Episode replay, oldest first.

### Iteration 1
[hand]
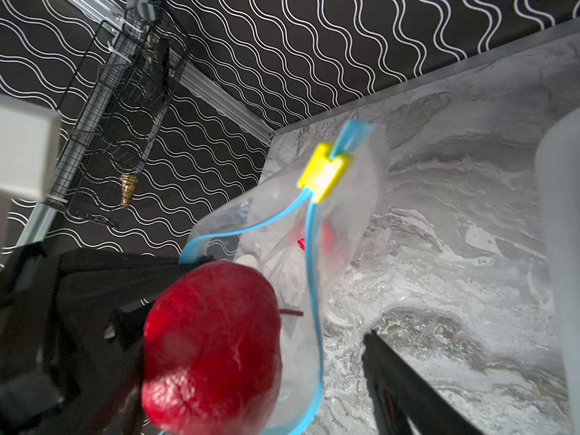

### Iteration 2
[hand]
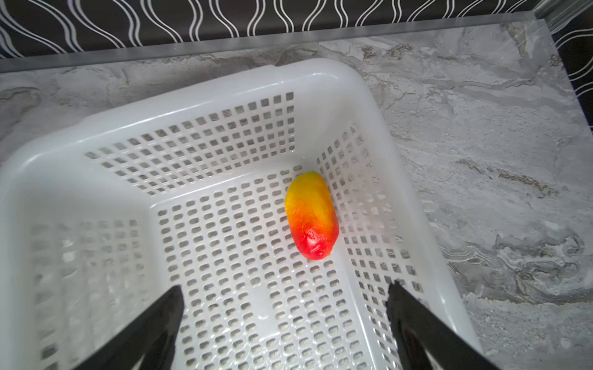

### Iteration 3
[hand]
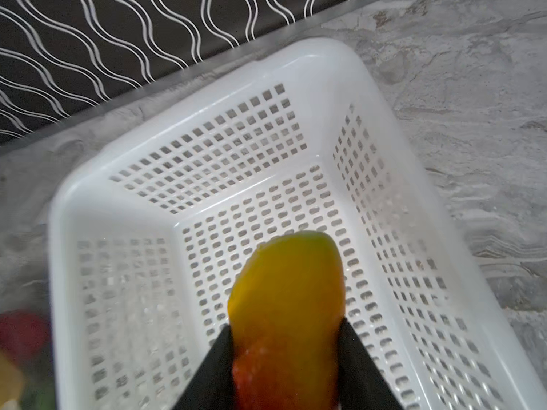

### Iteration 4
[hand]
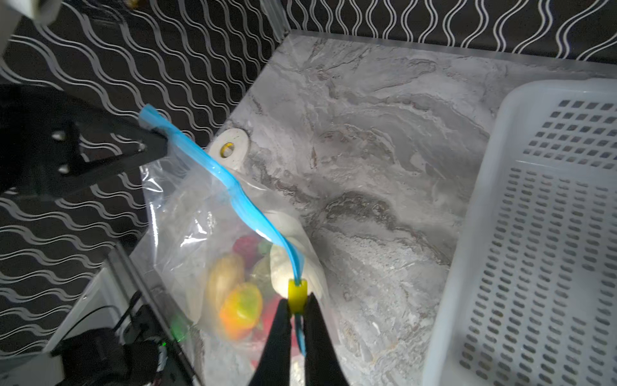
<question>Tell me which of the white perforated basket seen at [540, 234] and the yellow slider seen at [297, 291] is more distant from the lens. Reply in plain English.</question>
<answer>The white perforated basket is deeper.</answer>
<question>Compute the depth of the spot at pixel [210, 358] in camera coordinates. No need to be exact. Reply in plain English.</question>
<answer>It's 37 centimetres away.</answer>
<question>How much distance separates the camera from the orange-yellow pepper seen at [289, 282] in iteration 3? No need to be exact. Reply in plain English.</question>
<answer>It's roughly 8 centimetres from the lens.</answer>
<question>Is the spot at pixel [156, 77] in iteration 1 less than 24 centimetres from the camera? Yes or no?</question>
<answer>No.</answer>
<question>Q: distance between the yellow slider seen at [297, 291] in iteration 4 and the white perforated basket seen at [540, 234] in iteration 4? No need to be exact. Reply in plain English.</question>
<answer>About 35 centimetres, straight-line.</answer>
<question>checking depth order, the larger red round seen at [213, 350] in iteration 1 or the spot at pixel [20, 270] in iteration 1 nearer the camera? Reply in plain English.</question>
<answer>Pretty sure it's the larger red round seen at [213, 350] in iteration 1.</answer>
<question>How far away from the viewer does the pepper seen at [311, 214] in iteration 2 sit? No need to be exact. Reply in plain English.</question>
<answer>Roughly 19 centimetres.</answer>
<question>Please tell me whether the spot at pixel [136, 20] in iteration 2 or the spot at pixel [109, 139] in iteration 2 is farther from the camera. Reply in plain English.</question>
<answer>The spot at pixel [136, 20] in iteration 2, by depth.</answer>
